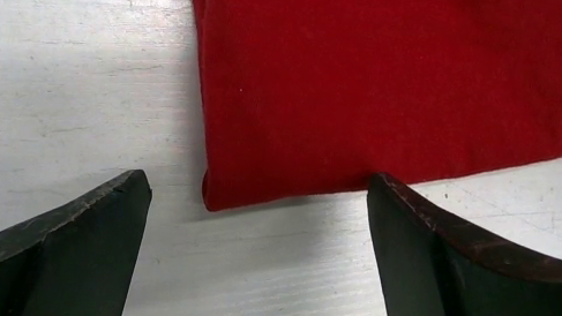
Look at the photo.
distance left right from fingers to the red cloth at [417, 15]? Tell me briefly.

Close to 2.3 in right.

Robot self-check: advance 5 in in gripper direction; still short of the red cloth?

nope

